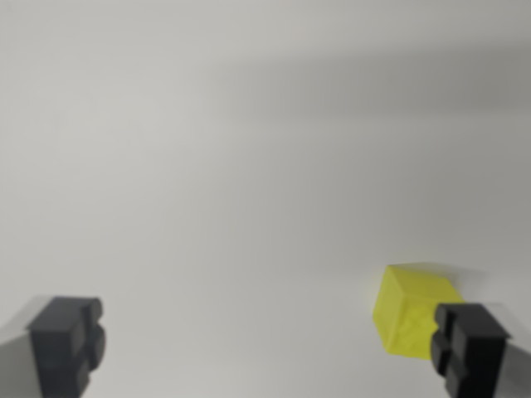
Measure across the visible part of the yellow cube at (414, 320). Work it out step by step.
True span: about 8.3 cm
Edges: (408, 356), (426, 262)
Span in pixels = sqrt((426 - 408)^2 + (356 - 262)^2) = 96 px
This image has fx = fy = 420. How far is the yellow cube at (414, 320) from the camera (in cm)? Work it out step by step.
Depth = focal length * true span / span in pixels = 420 * 8.3 / 96 = 36.3 cm
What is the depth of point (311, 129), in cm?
34.3
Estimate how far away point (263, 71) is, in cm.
33.2
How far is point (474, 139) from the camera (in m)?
0.341
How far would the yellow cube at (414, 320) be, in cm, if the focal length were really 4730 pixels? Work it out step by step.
Depth = focal length * true span / span in pixels = 4730 * 8.3 / 96 = 408.9 cm
